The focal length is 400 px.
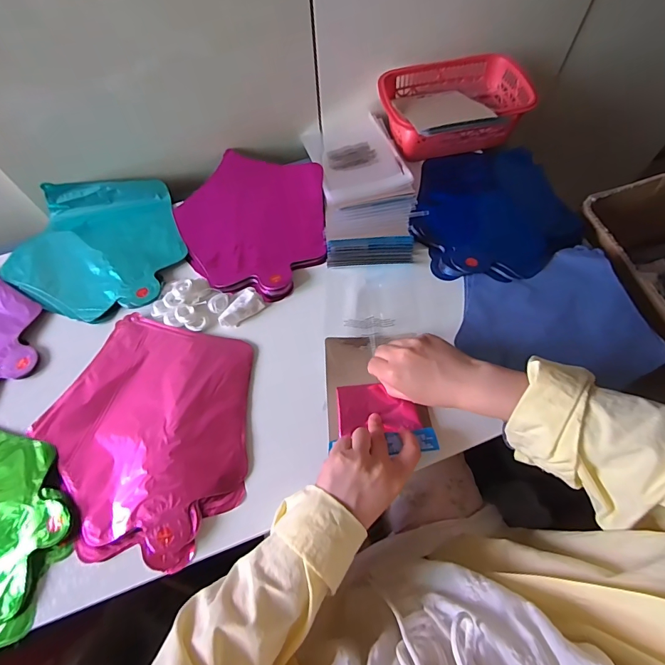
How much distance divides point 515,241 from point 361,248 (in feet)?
0.739

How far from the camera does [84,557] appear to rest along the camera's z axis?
40.1 cm

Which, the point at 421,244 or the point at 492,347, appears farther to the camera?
the point at 421,244

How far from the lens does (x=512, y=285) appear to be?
52.8cm

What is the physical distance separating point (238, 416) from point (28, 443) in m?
0.235

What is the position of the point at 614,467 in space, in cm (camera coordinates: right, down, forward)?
(23.7, 11.4, 33.6)

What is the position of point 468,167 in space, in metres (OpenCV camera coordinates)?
(0.221, -0.268, 0.648)

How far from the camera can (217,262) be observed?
55.5 cm

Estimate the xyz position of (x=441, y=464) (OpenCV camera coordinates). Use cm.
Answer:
(14.9, 18.1, 54.6)

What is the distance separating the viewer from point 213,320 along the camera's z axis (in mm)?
517

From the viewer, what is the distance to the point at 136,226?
1.934 ft

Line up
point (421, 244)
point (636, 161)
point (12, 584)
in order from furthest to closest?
point (636, 161), point (421, 244), point (12, 584)

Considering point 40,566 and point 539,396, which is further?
point 40,566

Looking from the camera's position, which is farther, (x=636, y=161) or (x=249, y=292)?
(x=636, y=161)

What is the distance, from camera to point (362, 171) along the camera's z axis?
61.1cm

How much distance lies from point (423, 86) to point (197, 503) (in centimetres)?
70.0

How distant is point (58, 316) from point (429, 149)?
1.907ft

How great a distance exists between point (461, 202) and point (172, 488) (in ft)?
1.786

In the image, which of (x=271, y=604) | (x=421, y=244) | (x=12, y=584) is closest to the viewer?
(x=271, y=604)

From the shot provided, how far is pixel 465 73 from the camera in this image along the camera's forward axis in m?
0.652

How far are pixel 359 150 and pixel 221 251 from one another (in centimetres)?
27.5

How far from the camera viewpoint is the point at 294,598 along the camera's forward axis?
1.072ft

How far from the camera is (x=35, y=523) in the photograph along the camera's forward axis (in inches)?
16.17
